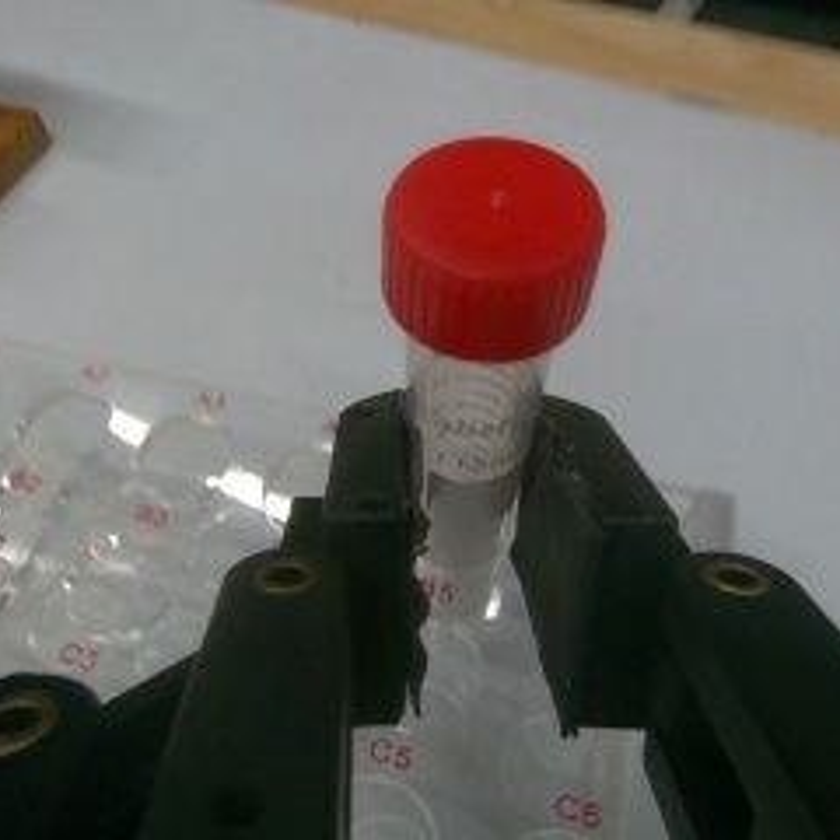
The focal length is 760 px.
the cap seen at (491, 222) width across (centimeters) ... 1.7
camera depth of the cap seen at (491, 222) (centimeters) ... 6.0
